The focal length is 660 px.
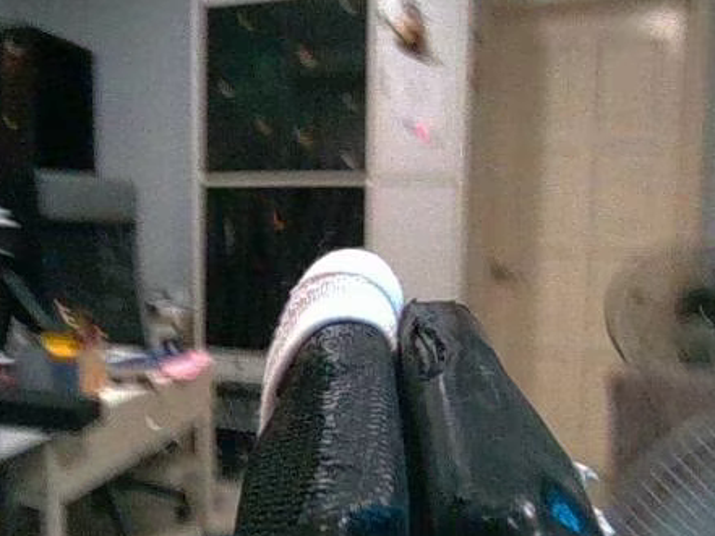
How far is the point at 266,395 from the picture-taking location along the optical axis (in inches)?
3.05

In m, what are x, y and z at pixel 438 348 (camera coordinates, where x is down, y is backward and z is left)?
(0.010, -0.078, -0.009)

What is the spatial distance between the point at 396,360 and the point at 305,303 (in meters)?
0.016

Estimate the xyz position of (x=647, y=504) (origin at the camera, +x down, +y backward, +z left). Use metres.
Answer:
(0.163, -0.455, -0.199)

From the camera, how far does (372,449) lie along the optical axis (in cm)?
6.2

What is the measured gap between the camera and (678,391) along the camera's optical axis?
2.817 ft

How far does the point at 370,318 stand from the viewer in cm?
8.5

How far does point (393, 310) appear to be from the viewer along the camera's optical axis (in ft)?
0.296

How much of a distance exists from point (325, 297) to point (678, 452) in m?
0.458

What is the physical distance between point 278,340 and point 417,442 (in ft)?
0.087

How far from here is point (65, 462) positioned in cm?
102.8

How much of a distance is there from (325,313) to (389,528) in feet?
0.105

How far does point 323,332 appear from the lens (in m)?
0.080

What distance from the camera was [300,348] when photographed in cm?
7.8

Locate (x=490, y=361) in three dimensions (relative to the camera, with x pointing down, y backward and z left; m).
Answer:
(0.011, -0.078, -0.016)

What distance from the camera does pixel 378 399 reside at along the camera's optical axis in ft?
0.224
